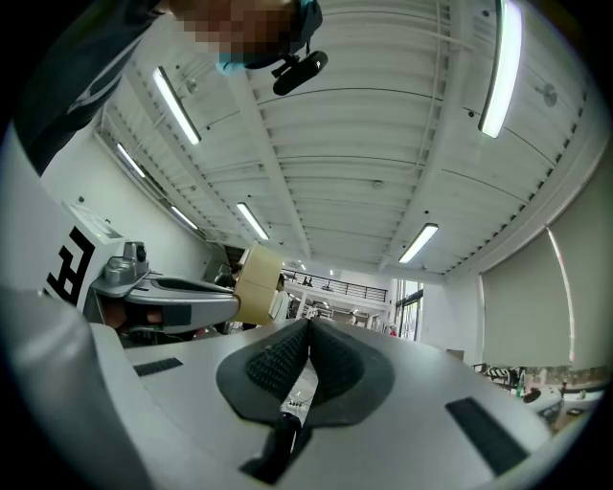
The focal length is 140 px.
Operator: Depth estimate for the point at (200, 271), please. [feet] Round it. Tell me briefly.
Robot: Somewhere near 17 feet.
Operator: Does the point at (241, 199) or the point at (345, 172) sit farther from the camera? Tell me briefly.
Robot: The point at (241, 199), I'd say.
Operator: i need the depth for the point at (307, 156)
[feet] Round it. Tell me briefly.
Robot: 6 feet from the camera.
Operator: Camera distance of the point at (179, 234)? [feet] Round it. Tell me briefly.
Robot: 15 feet or so.
Operator: Less than 4 feet from the camera: is that where the point at (328, 214) is? Return a boolean.
Robot: False
Operator: Give me the range from the camera to the point at (261, 182). [feet] Round it. Tell me briefly.
Robot: Depth: 8 feet.
